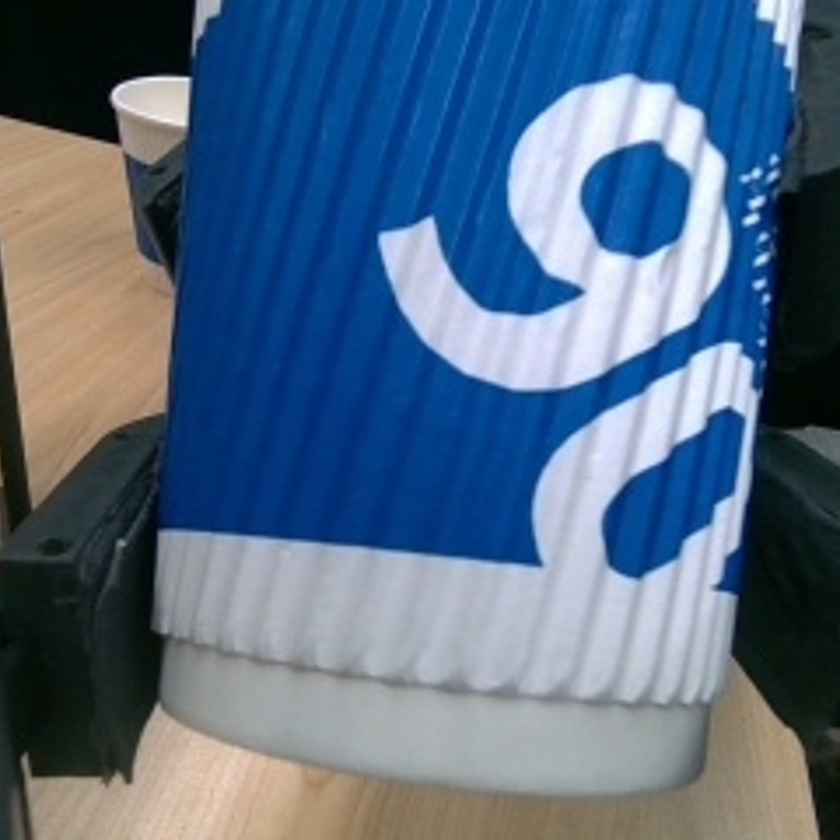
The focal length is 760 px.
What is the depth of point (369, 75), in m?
0.061
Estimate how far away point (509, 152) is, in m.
0.060
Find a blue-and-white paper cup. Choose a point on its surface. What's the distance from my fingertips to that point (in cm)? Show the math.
Where the fingertips would meet: pixel (426, 470), depth ≈ 11.4 cm
Blue-and-white paper cup: pixel (481, 176), depth ≈ 6.0 cm
Ahead = object depth - fingertip depth = 6.0 - 11.4 = -5.4 cm
Right of the fingertips ≈ 0.0 cm
Down from the fingertips ≈ -2.7 cm
Straight-line distance = √(ahead² + right² + down²) = √((-5.4)² + 0.0² + (-2.7)²) = 6.0 cm
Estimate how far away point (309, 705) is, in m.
0.063
